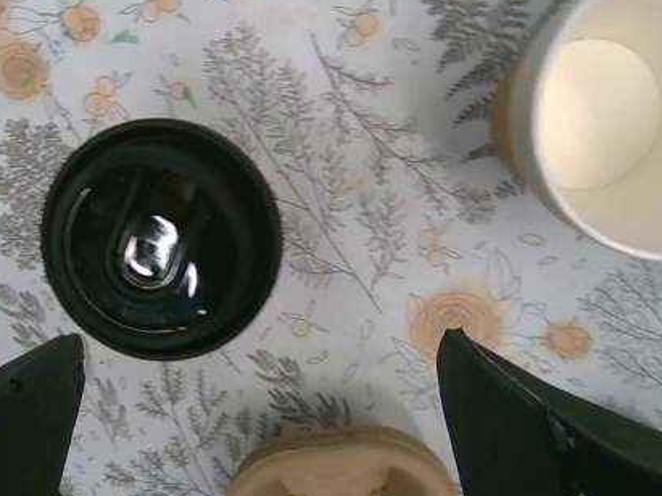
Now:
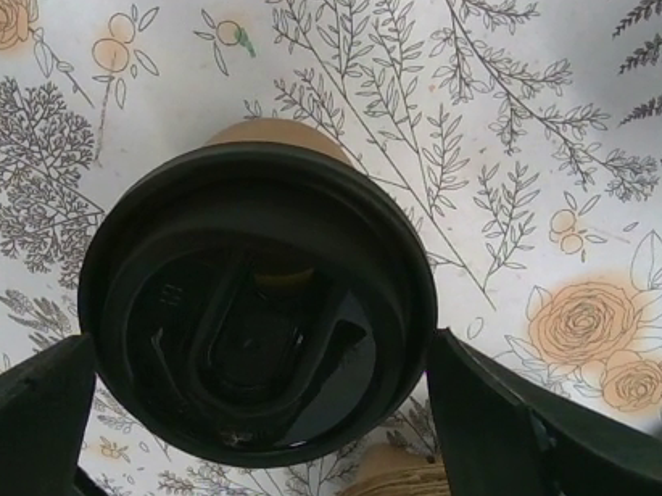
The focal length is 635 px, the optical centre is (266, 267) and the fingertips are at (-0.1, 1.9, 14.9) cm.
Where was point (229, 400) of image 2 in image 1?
[130, 284]
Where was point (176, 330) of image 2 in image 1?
[100, 229]
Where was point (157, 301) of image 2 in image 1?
[91, 214]
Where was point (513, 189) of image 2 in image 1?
[386, 211]
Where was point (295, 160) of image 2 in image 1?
[206, 138]
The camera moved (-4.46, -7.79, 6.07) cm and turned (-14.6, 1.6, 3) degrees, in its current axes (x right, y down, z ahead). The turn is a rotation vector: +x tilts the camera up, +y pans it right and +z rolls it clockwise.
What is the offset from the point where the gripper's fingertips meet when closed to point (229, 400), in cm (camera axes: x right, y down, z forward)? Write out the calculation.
In image 1: (130, 284)
Lens distortion: small
With the camera's turn undone = (130, 284) rotated by (14.6, -1.6, -3) degrees = (104, 127)
Parallax in y = 127 - 400 = -273 px
Pixels from centre = 127 - 267 = -140 px
Depth = (focal length · move down - pixels from centre · move ahead) / parallax = (635 · (-7.79) - (-140) · 6.07) / (-273) = (-4946.65 - (-849.8)) / (-273) = -4096.85 / (-273) = 15.0 cm
Right of the camera = (x - centre x) · depth / focal length = (229 - 266) · 15.0 / 635 = -0.9 cm
Down from the camera = (y - centre y) · depth / focal length = (400 - 267) · 15.0 / 635 = 3.1 cm
Offset = (right, down, depth) - fingertips = (-0.9, 3.1, 15.0) - (-0.1, 1.9, 14.9) = (-0.8, 1.2, 0.1) cm
If I closed now, would that point be between the fingertips? yes
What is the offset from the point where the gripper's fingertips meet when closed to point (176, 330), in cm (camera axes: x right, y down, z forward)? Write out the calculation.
In image 1: (100, 229)
Lens distortion: small
With the camera's turn undone = (100, 229) rotated by (14.6, -1.6, -3) degrees = (66, 69)
Parallax in y = 69 - 330 = -261 px
Pixels from centre = 69 - 267 = -198 px
Depth = (focal length · move down - pixels from centre · move ahead) / parallax = (635 · (-7.79) - (-198) · 6.07) / (-261) = (-4946.65 - (-1201.86)) / (-261) = -3744.79 / (-261) = 14.3 cm
Right of the camera = (x - centre x) · depth / focal length = (176 - 266) · 14.3 / 635 = -2.0 cm
Down from the camera = (y - centre y) · depth / focal length = (330 - 267) · 14.3 / 635 = 1.4 cm
Offset = (right, down, depth) - fingertips = (-2.0, 1.4, 14.3) - (-0.1, 1.9, 14.9) = (-1.9, -0.5, -0.6) cm
If I closed now, would that point be between the fingertips? yes
